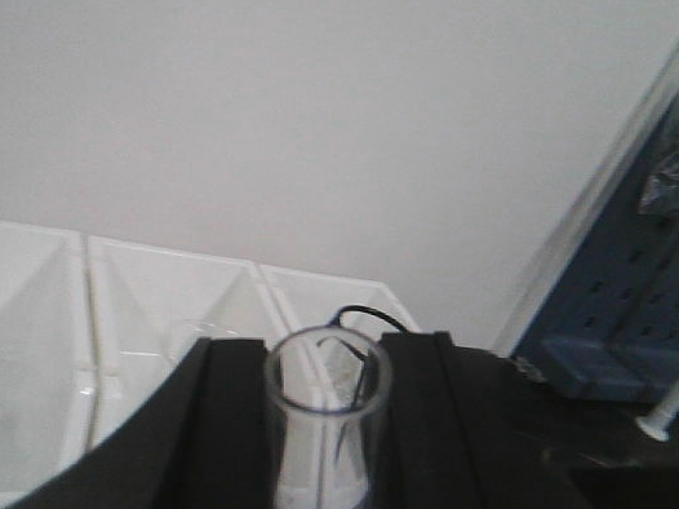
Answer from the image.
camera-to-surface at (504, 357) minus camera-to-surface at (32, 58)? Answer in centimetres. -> 42.2 centimetres behind.
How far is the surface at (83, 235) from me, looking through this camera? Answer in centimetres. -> Depth: 52.2 centimetres.
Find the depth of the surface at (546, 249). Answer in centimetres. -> Estimated at 84.9 centimetres.
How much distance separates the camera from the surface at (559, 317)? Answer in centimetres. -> Maybe 88.4 centimetres.
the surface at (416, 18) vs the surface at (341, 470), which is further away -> The surface at (416, 18) sits farther back.
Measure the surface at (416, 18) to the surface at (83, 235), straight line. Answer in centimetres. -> Roughly 36.0 centimetres.
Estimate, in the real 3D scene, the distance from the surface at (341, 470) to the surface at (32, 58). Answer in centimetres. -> Straight line: 49.5 centimetres.
